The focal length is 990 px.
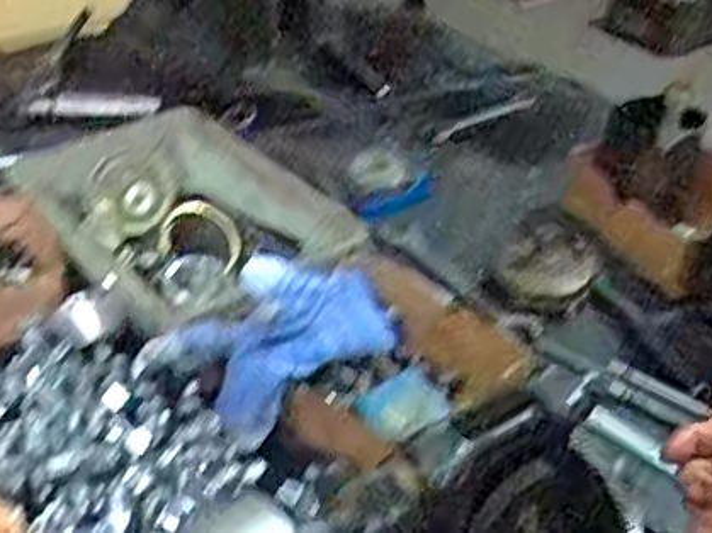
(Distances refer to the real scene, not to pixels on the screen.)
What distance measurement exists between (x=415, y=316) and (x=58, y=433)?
0.924 ft

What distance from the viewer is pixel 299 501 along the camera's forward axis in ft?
1.847

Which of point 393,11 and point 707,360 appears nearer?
point 707,360

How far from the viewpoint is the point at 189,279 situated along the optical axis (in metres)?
0.692

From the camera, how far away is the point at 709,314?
28.59 inches

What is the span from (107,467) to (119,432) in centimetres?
3.8

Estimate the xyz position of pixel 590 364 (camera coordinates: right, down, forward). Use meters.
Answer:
(0.168, 0.070, 0.715)

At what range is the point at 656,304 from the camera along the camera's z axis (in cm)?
76.1

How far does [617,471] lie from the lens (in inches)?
18.84

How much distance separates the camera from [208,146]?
83.4 centimetres

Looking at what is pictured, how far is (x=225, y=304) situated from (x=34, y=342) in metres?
0.130

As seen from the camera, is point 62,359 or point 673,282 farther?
point 673,282

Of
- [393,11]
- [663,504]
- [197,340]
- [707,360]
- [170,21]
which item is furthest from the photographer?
[170,21]

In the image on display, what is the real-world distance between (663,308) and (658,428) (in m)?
0.126

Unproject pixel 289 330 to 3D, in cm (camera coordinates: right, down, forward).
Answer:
(-4.2, 4.0, 62.1)

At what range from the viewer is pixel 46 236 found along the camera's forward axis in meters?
0.747

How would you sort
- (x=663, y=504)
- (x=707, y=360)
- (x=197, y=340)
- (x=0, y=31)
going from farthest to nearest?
(x=0, y=31)
(x=707, y=360)
(x=197, y=340)
(x=663, y=504)

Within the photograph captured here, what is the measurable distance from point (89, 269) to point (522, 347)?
33.0cm

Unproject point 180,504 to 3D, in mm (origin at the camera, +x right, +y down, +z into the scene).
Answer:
(-96, 132, 542)

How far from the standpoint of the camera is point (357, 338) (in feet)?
2.102

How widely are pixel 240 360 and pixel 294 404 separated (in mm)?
46

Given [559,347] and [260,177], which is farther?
[260,177]

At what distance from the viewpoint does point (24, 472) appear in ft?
1.735
